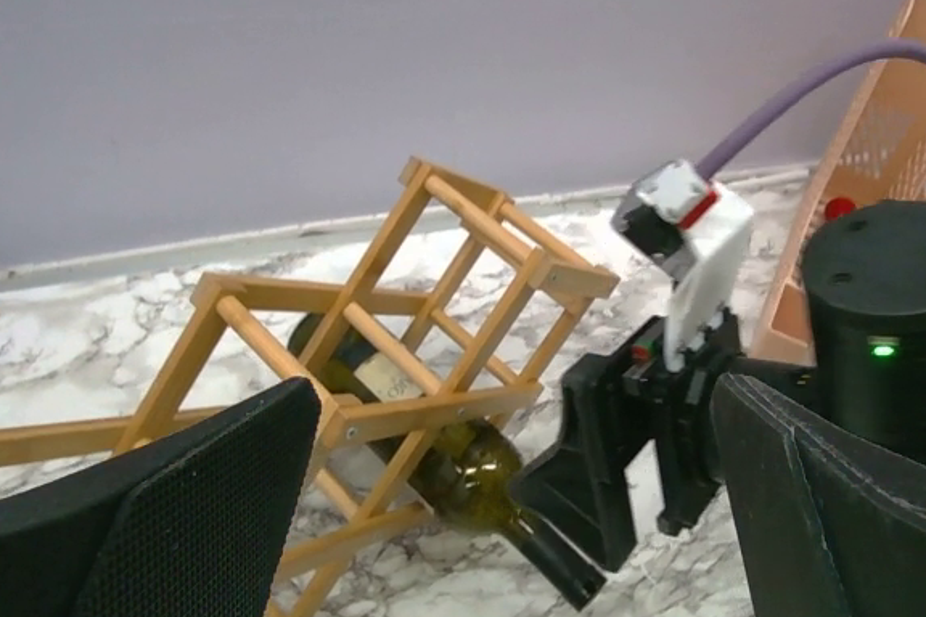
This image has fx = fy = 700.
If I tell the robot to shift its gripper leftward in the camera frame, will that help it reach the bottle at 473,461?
yes
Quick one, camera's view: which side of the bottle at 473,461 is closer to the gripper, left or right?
right
